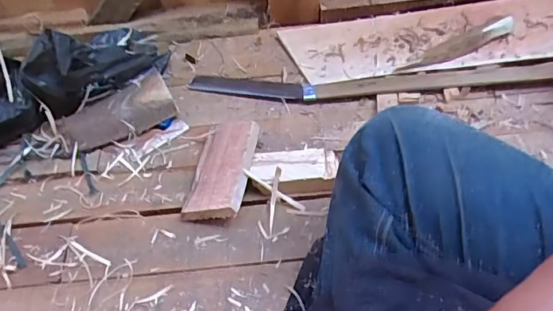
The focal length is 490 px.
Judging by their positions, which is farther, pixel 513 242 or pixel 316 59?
pixel 316 59

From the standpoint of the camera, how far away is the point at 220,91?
2.580ft

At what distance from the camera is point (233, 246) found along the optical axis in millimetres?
621

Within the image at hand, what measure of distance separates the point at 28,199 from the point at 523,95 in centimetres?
73.2

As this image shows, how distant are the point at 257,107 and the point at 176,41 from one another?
21.6 centimetres

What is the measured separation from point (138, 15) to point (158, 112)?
23.7cm

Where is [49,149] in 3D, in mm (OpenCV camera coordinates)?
(-339, -9, 728)

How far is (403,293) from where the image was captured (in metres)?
0.39

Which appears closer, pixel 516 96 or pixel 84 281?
pixel 84 281

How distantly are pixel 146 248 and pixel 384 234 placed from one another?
0.34 meters

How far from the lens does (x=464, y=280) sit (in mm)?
380

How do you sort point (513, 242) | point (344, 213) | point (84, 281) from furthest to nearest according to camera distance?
point (84, 281) → point (344, 213) → point (513, 242)

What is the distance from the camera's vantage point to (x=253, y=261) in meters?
0.60

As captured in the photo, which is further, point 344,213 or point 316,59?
point 316,59

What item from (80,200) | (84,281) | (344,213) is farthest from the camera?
(80,200)

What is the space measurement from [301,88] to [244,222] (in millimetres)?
246

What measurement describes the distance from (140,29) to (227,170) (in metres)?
0.37

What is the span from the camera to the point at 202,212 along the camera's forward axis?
0.62 m

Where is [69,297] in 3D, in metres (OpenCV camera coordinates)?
(-0.251, 0.172, 0.591)

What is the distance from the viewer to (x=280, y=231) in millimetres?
623

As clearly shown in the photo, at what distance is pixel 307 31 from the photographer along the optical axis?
815mm

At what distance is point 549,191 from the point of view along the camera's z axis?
1.360 feet

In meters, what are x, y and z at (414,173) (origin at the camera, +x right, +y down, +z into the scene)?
(0.122, 0.016, 0.430)
